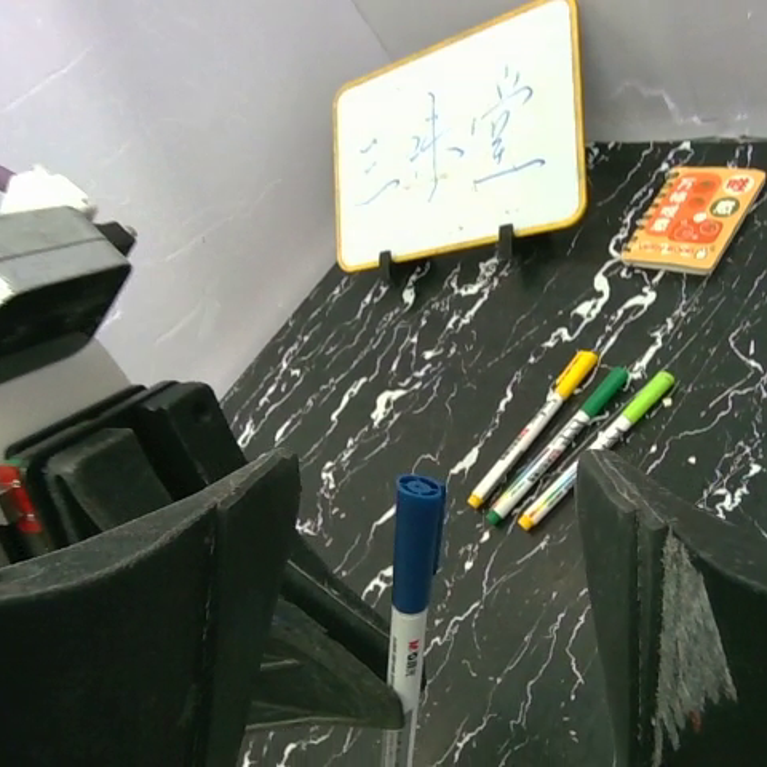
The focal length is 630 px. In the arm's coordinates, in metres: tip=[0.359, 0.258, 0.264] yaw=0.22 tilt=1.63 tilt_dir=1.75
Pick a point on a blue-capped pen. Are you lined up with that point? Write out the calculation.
Blue-capped pen: pixel (417, 494)
Going straight down, the gripper lands at: (703, 717)
Gap right in the image: about -0.012 m
Gap up in the image: about 0.000 m
Image right, in the arm's axes = (cos(yaw), sin(yaw)) = (cos(0.22), sin(0.22)) = (0.976, 0.218)
Image up, in the arm's axes = (-sin(yaw), cos(yaw)) = (-0.218, 0.976)
Move = gap right * image right + gap up * image up = -0.012 * (0.976, 0.218) + 0.000 * (-0.218, 0.976) = (-0.012, -0.003) m
New position = tip + move = (0.359, 0.258) + (-0.012, -0.003) = (0.347, 0.255) m
Length of the move = sqrt((-0.012)^2 + (-0.003)^2) = 0.012 m
Lined up (within 0.02 m)? 0.012 < 0.02, so yes
